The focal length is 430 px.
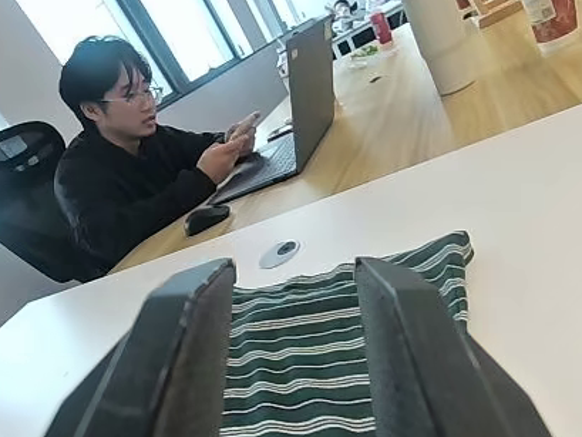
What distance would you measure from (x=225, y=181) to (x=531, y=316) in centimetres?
83.4

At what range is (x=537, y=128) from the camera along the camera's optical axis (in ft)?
1.495

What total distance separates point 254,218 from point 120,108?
1.807 ft

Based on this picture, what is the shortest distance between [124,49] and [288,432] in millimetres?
1025

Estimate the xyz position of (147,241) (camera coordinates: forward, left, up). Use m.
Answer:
(0.961, 0.322, -0.052)

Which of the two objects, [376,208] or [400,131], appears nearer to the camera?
[376,208]

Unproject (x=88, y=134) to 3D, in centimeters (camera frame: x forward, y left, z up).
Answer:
(107.8, 49.6, 20.4)

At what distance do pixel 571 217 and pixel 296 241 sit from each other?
0.895ft

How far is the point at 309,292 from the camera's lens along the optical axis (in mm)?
398

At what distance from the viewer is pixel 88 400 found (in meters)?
0.060

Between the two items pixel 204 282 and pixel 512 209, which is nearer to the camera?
pixel 204 282

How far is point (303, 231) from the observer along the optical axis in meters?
0.523

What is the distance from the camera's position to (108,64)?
102.3cm

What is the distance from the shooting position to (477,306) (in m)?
0.290

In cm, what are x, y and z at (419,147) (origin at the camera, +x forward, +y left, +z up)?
(61.6, -17.8, 9.7)

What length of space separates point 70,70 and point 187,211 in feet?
1.372

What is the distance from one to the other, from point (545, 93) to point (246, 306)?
1.492 feet

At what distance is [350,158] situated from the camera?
0.728m

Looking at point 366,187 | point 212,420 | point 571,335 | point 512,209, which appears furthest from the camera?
point 366,187

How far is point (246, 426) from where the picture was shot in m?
0.289

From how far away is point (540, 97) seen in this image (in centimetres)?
56.1

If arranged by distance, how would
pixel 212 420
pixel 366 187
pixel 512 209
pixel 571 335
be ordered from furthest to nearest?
1. pixel 366 187
2. pixel 512 209
3. pixel 571 335
4. pixel 212 420

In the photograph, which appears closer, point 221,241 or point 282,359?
point 282,359
